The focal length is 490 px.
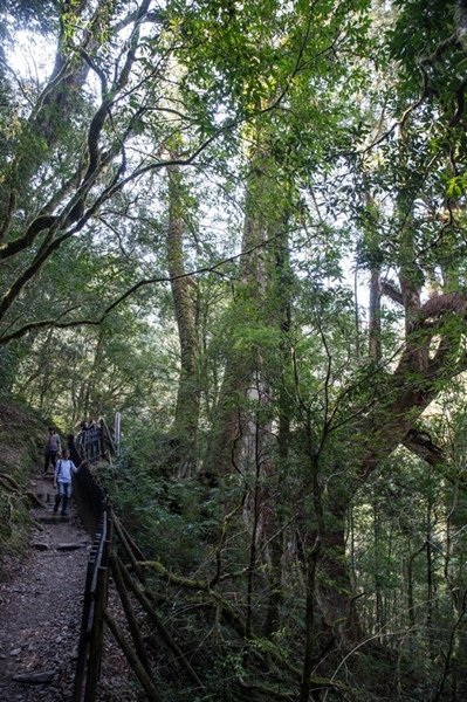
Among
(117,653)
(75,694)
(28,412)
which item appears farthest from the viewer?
(28,412)

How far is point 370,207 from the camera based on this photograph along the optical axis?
17.2 feet

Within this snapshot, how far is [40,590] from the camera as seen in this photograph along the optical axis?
732 cm

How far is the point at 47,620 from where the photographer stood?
20.9 feet

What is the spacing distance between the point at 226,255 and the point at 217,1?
24.5 ft

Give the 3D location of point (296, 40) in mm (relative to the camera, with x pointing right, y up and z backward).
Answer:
(688, 3384, -5289)

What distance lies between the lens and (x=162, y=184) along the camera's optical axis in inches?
401

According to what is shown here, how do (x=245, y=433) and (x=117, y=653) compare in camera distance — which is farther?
(x=245, y=433)

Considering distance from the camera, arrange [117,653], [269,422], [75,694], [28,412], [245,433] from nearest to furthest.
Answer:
1. [75,694]
2. [117,653]
3. [269,422]
4. [245,433]
5. [28,412]

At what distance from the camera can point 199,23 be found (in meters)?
5.21

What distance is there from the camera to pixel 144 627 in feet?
20.8

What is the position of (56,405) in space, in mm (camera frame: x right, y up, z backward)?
(-11598, -3572, -31875)

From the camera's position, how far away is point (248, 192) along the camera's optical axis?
745 centimetres

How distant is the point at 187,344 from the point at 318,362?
6.31 m

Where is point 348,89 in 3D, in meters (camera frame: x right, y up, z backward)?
(1.54, 3.50, -6.51)

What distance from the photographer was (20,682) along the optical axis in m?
4.91

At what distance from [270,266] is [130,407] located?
61.8 feet

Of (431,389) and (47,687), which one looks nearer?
(47,687)

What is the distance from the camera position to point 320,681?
4.65 metres

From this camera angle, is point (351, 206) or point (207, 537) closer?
point (351, 206)

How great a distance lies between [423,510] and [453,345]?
14.4ft

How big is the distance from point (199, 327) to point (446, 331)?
10.3 meters

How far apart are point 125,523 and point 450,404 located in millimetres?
5603
